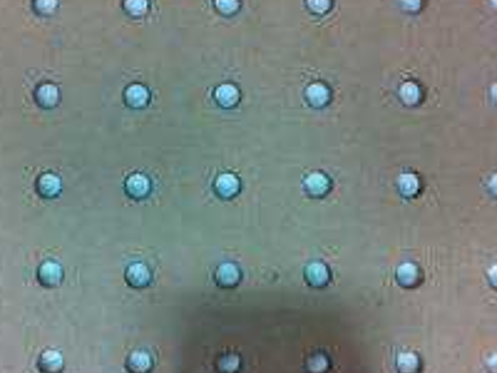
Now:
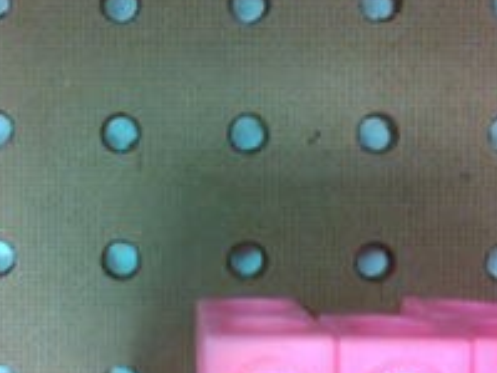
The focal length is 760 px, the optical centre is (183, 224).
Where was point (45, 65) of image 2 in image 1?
[86, 229]
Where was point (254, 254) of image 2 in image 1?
[233, 358]
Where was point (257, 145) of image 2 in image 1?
[234, 282]
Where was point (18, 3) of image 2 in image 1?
[67, 188]
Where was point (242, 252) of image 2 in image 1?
[224, 357]
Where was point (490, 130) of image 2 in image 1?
[397, 272]
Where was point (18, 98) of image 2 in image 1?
[67, 252]
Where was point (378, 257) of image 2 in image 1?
[321, 360]
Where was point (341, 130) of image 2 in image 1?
[293, 273]
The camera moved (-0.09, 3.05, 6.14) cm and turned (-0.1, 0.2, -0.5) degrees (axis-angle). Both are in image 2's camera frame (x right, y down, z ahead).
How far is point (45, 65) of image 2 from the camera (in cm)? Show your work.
Match in image 1: (86, 229)
Lens distortion: small
With the camera's turn undone = (86, 229) rotated by (0.1, -0.2, 0.5) degrees = (83, 227)
Disparity in y = 227 − 65 = 162 px
Pixels from centre = 227 − 224 = 3 px
Depth = (focal length × move down − pixels from centre × move ahead) / disparity = (760 × 3.05 − 3 × 6.14) / 162 = (2318 − 18.42) / 162 = 2299.58 / 162 = 14.2 cm
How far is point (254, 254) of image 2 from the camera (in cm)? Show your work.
Match in image 1: (233, 358)
Lens distortion: small
With the camera's turn undone = (233, 358) rotated by (0.1, -0.2, 0.5) degrees = (229, 357)
Disparity in y = 357 − 254 = 103 px
Pixels from centre = 357 − 224 = 133 px
Depth = (focal length × move down − pixels from centre × move ahead) / disparity = (760 × 3.05 − 133 × 6.14) / 103 = (2318 − 816.62) / 103 = 1501.38 / 103 = 14.6 cm
